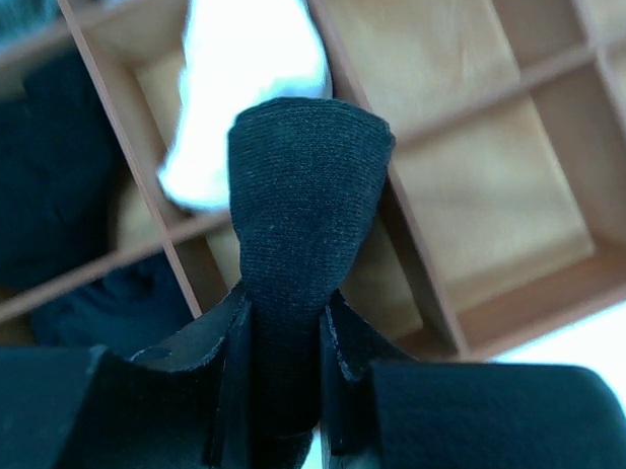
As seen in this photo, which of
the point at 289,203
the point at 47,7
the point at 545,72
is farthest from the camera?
the point at 47,7

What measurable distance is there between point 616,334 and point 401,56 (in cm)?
16.9

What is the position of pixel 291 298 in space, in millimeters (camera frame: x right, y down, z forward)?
(-6, 17, 104)

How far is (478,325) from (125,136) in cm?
15.5

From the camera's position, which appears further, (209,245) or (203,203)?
(209,245)

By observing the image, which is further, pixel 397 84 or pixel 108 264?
pixel 397 84

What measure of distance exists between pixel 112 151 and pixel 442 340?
15.4 cm

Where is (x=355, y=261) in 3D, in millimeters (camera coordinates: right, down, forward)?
(20, 13, 187)

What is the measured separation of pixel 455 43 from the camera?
182 millimetres

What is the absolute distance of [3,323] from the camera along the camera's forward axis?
0.154m

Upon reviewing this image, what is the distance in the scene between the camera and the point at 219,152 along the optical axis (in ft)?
0.486

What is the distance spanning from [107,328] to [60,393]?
123mm

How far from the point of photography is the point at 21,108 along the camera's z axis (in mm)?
147

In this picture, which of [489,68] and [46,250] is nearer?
[46,250]

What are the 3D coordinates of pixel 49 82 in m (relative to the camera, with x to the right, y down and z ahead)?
(-0.098, -0.057, 0.145)

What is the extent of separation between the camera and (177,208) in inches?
6.25

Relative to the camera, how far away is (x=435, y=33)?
18.2cm

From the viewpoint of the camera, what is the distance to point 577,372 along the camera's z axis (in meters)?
0.035

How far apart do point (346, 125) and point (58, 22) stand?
142 mm

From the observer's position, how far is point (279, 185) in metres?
0.109

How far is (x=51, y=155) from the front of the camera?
0.148 meters

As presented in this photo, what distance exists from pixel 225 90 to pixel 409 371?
13.3cm

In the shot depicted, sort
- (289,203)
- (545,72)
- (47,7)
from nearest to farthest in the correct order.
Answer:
(289,203), (545,72), (47,7)
